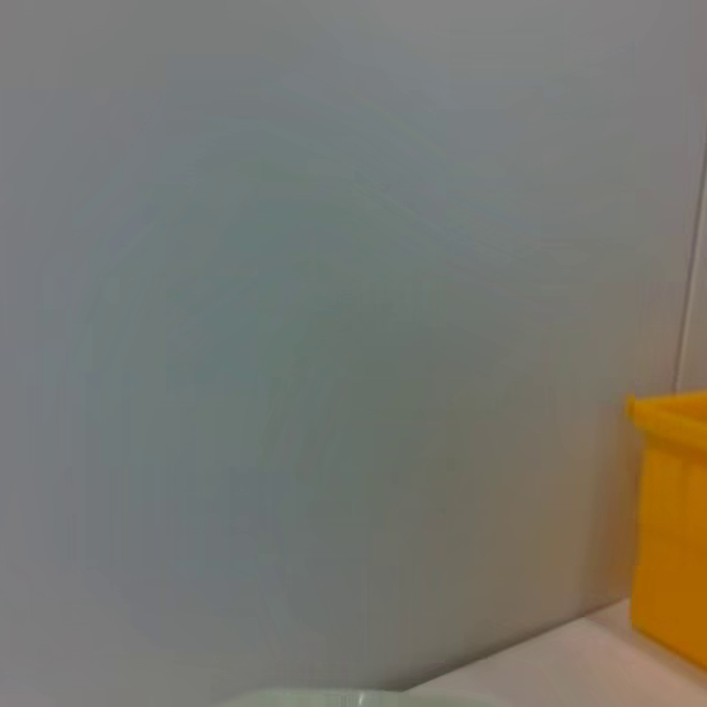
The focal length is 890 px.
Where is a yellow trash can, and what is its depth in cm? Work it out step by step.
Position in the image: (681, 573)
Edge pixels: (678, 395), (678, 651)
Size in the image = 651 - 395 = 256 px
Physical size ≈ 12.5 cm
Distance = focal length * physical size / size in the image = 890 * 12.5 / 256 = 43.5 cm
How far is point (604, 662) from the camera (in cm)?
44.1
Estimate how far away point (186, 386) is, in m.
0.32
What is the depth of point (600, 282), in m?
0.43
